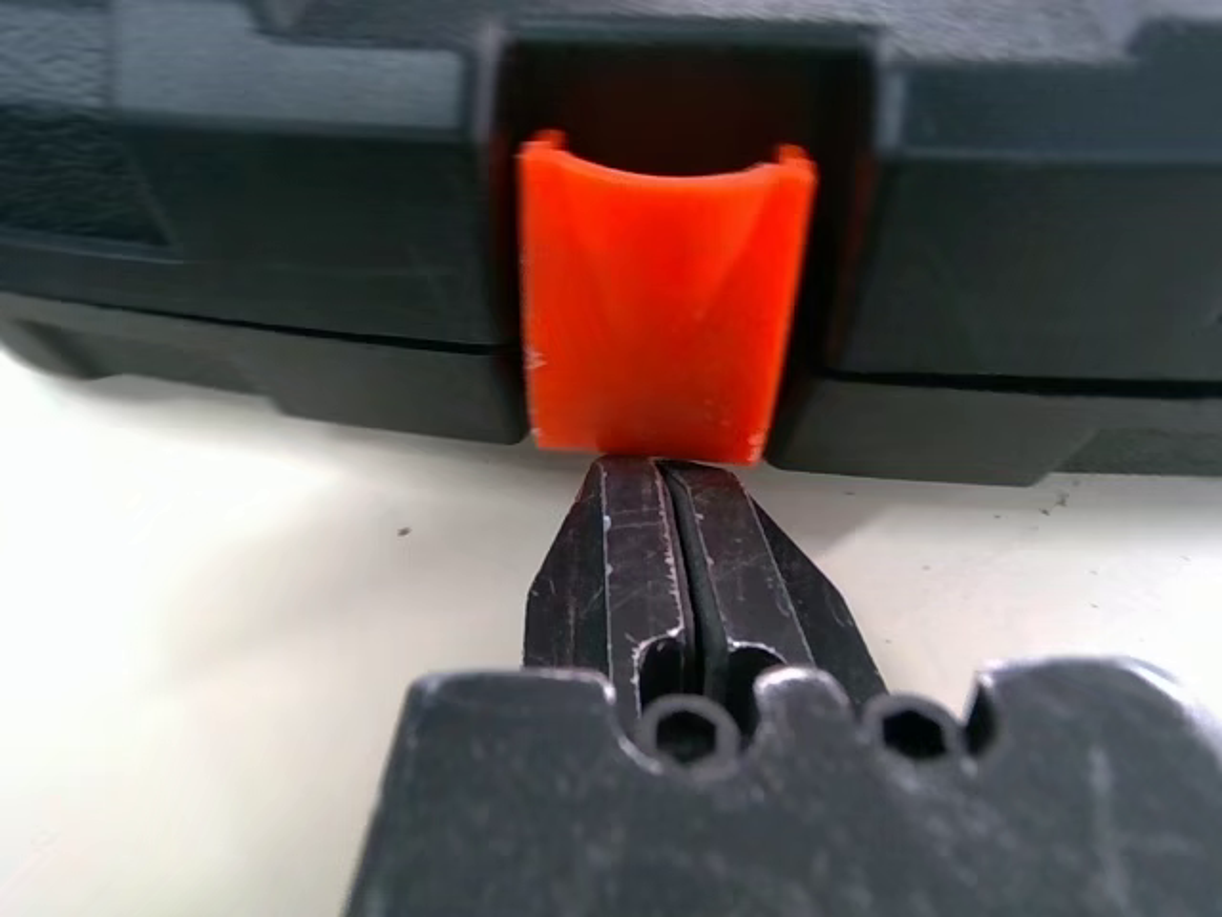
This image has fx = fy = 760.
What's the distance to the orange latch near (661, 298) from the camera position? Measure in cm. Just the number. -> 7.2
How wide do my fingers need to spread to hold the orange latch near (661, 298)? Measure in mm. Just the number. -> 27
